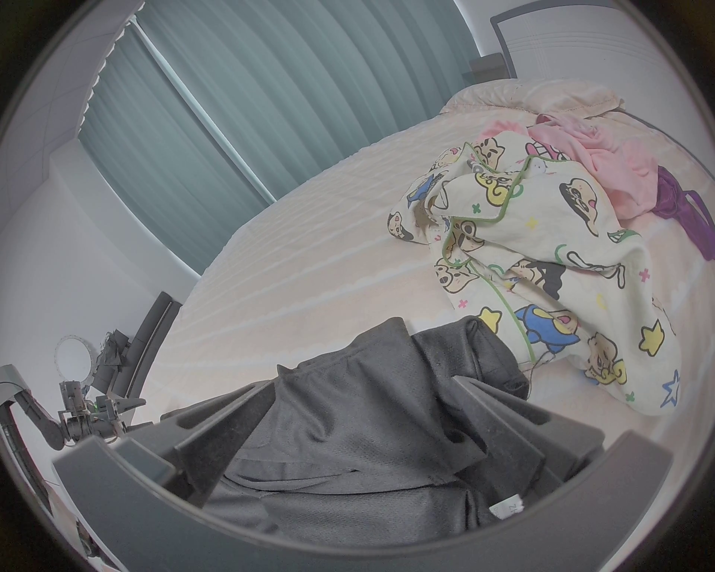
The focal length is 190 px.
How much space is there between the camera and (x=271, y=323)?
0.937 feet

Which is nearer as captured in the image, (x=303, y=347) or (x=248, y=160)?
(x=303, y=347)

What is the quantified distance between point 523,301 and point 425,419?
0.347 feet

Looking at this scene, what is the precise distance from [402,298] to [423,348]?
6.6 centimetres

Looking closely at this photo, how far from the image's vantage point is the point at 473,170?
0.137 metres

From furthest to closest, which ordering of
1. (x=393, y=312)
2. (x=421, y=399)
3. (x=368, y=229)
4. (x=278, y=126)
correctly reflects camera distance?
(x=278, y=126) → (x=368, y=229) → (x=393, y=312) → (x=421, y=399)

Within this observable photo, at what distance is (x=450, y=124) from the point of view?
1.659 feet

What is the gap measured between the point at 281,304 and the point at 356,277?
0.142m

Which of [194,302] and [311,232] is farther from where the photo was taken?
[194,302]

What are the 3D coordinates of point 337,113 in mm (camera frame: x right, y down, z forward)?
(-124, -1097, 967)

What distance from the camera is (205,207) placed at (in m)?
1.416

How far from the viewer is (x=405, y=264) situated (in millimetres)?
222

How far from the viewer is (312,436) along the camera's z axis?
0.426 feet

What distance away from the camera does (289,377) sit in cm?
16.1

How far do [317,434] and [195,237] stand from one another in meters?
2.343

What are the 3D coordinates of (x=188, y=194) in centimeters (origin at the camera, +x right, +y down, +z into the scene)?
(-153.2, -82.6, 129.4)

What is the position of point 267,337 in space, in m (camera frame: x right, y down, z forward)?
(-0.135, 0.078, 0.269)

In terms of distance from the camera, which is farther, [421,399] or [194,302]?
[194,302]

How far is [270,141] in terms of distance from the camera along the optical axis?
1.078m

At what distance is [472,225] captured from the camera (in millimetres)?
145

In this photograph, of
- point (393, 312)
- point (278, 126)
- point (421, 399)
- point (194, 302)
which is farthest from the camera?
point (278, 126)

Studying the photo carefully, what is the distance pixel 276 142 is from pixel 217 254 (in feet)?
4.559

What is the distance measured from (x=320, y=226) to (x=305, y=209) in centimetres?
23.5
